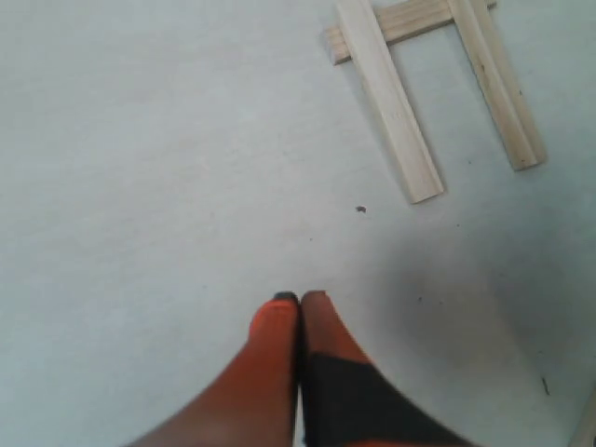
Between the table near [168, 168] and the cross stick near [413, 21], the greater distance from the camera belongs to the cross stick.
